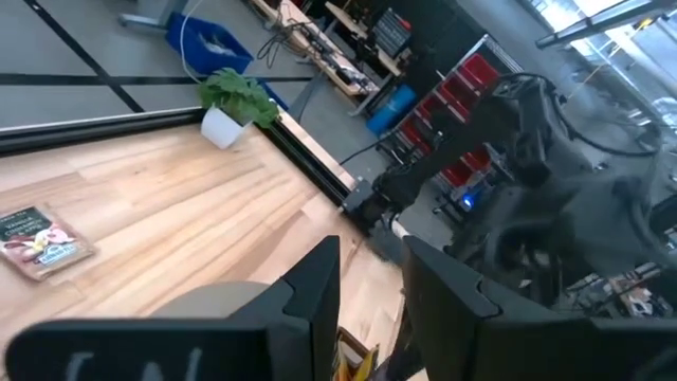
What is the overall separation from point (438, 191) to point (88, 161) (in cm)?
443.4

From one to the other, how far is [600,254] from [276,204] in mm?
492

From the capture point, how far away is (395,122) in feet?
14.821

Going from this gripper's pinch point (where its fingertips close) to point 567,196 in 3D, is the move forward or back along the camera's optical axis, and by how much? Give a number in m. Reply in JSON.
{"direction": "forward", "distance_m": 0.155}

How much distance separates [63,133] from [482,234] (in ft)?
1.601

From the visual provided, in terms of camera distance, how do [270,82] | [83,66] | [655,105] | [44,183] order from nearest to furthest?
[44,183]
[83,66]
[270,82]
[655,105]

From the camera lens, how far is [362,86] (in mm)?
2133

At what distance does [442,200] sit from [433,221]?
27.19 inches

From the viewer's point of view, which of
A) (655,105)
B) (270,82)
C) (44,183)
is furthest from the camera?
(655,105)

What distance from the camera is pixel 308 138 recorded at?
934 millimetres

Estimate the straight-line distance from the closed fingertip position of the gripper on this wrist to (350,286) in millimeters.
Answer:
524

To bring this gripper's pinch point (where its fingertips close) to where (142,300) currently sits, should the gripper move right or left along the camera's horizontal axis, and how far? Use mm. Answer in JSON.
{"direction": "left", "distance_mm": 218}

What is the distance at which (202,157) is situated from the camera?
577 mm

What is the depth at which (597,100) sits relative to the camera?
4.044m

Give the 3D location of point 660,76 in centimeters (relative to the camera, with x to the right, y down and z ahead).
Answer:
(335.0, -122.7, 356.1)

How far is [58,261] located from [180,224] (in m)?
0.143

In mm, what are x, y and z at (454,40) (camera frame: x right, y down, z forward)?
(1398, -1892, 4213)

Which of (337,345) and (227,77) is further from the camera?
(227,77)

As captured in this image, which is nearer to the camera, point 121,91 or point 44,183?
point 44,183

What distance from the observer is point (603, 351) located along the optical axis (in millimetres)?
35

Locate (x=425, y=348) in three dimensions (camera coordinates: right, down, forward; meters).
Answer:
(0.021, 0.039, 0.085)

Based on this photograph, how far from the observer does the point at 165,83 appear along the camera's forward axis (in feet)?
7.169

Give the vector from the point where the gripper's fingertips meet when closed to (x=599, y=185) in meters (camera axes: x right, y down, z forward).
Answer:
(0.185, -0.025, 0.147)

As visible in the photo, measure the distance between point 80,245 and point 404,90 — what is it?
4.410 meters

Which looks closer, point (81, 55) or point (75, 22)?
point (81, 55)

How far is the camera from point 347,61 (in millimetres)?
2316

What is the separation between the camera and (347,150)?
11.804 ft
